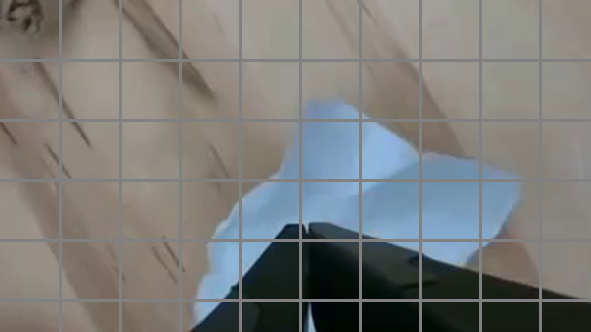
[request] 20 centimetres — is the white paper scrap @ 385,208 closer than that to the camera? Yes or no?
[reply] Yes.
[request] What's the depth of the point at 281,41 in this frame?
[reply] ~16.3 centimetres.
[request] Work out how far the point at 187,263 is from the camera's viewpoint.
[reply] ~17.2 centimetres.
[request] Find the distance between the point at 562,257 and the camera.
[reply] ~15.8 centimetres.
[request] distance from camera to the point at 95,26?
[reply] ~17.0 centimetres.
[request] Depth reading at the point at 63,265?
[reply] ~17.8 centimetres.
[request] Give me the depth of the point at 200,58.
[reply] ~16.7 centimetres.
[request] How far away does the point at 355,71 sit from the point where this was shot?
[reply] ~16.1 centimetres.
